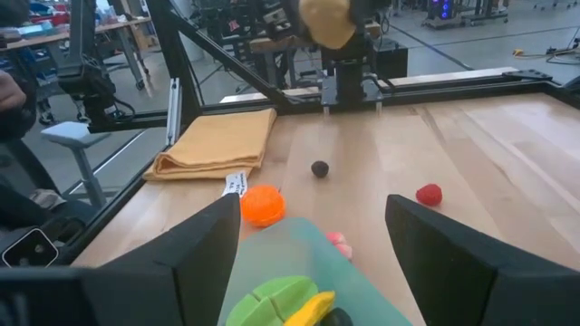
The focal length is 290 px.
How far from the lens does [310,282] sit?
23.2 cm

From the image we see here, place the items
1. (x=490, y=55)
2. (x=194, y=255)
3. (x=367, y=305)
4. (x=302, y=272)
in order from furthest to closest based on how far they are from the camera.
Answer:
1. (x=490, y=55)
2. (x=302, y=272)
3. (x=367, y=305)
4. (x=194, y=255)

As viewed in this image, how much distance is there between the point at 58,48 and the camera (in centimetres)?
313.3

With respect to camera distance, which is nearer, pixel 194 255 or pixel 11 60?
pixel 194 255

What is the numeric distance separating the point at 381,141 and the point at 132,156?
2513 mm

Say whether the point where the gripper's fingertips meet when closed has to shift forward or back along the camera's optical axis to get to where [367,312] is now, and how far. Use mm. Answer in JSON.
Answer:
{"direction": "forward", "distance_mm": 95}

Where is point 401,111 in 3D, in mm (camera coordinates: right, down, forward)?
(219, -95, 571)

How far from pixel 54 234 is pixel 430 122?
57.2cm

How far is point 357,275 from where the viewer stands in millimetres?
200

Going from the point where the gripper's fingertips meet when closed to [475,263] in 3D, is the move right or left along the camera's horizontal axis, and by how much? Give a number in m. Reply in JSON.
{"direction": "right", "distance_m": 0.030}

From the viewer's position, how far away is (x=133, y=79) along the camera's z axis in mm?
3927

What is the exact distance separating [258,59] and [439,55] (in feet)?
9.614

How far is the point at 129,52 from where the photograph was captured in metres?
3.796

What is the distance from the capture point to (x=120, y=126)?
70.7 centimetres

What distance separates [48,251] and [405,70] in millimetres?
2416

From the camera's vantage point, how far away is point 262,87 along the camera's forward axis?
0.619 metres

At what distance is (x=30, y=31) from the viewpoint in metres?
2.948

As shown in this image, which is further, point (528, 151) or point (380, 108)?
point (380, 108)

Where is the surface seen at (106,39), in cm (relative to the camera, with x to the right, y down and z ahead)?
(-230.2, -152.4, 364.0)

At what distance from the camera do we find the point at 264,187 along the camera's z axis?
1.155 ft

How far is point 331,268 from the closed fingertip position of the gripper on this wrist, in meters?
0.135

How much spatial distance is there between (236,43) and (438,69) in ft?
8.191

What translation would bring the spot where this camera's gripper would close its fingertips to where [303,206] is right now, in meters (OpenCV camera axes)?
(0.007, 0.039, 0.259)

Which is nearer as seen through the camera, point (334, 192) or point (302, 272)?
point (302, 272)

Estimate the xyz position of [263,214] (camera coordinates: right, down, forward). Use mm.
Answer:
(-29, 61, 332)

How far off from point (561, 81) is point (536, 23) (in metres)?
5.228

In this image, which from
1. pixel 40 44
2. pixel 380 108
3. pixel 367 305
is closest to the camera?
pixel 367 305
